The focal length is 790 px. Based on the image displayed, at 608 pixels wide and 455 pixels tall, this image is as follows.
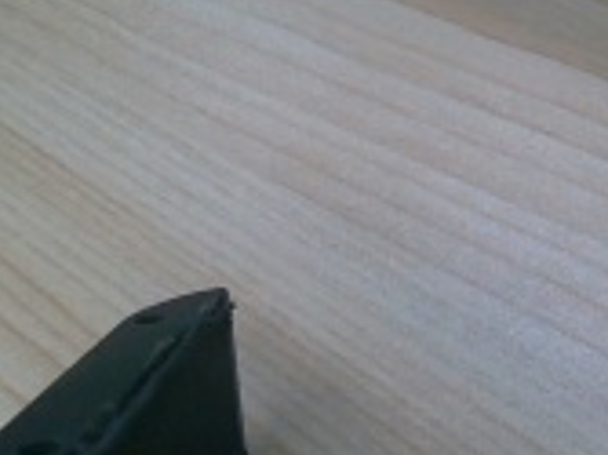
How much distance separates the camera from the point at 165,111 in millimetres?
140

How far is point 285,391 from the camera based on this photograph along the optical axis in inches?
4.30

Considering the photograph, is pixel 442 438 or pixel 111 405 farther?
pixel 442 438

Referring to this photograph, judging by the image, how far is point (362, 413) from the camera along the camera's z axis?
0.345ft

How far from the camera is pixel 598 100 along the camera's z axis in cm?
12.6

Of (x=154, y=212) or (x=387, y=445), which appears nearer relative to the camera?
(x=387, y=445)

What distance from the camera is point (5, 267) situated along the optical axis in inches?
5.06

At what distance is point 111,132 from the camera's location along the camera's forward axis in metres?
0.140

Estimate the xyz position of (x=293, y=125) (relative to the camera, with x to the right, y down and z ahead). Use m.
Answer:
(-0.001, -0.017, 0.134)

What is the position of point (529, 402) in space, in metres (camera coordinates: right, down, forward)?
(0.030, 0.023, 0.101)

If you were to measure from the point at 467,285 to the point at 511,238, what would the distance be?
0.41 inches

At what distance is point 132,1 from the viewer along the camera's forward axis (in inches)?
6.16

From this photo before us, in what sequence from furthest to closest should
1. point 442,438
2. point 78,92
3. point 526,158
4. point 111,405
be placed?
point 78,92 → point 526,158 → point 442,438 → point 111,405

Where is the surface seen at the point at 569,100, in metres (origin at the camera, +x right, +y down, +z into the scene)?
(0.044, -0.021, 0.127)

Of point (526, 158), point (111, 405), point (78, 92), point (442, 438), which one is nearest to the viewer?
point (111, 405)

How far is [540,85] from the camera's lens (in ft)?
0.427

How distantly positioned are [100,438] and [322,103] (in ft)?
0.268

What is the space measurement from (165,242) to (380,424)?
44 millimetres

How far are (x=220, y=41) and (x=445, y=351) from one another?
7.2 cm

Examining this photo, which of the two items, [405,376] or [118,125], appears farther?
[118,125]

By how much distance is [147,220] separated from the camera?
12.9 cm

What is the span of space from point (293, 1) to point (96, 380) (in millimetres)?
95

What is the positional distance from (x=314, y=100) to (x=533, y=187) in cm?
4.0
